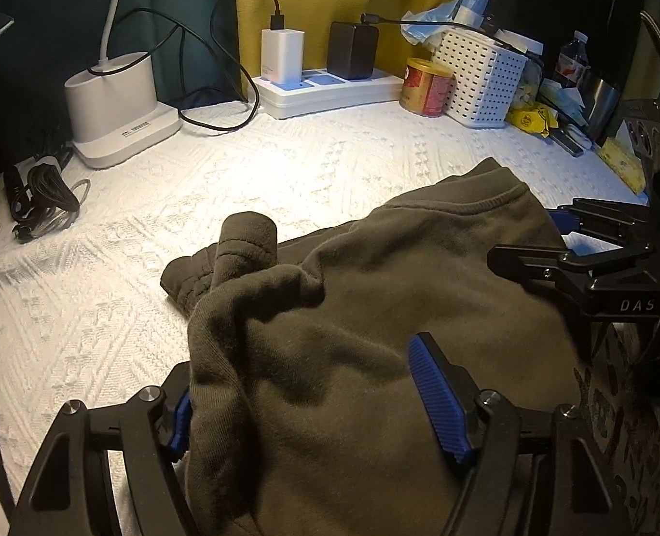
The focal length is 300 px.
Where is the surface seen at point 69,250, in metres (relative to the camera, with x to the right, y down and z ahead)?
(-0.157, -0.009, 0.127)

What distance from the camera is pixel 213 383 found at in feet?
0.251

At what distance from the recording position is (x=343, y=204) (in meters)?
0.185

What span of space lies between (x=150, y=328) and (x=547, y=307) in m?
0.208

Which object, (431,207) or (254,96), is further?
(254,96)

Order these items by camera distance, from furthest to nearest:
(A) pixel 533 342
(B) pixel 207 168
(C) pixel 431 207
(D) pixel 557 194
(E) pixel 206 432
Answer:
(D) pixel 557 194, (B) pixel 207 168, (C) pixel 431 207, (A) pixel 533 342, (E) pixel 206 432

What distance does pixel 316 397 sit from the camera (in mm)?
96

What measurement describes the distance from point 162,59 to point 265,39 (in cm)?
10.7

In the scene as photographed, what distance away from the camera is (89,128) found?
17.6cm

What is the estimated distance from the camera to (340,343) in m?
0.110

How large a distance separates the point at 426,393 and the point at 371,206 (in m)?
0.127

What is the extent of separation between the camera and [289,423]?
0.289 feet

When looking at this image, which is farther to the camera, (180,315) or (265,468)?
(180,315)

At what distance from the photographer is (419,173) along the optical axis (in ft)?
0.730

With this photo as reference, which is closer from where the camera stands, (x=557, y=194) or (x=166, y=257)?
(x=166, y=257)

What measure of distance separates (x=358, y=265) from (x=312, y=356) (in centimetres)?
5.2

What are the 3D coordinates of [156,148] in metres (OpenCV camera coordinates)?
(-0.146, -0.100, 0.204)

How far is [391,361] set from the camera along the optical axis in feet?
0.363

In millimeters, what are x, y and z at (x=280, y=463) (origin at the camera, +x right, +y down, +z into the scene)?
(-15, 62, 79)

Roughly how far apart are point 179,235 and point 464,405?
0.515ft

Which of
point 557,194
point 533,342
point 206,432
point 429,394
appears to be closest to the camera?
point 206,432

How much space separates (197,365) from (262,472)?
40mm

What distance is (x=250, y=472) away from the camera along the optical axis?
7.3cm
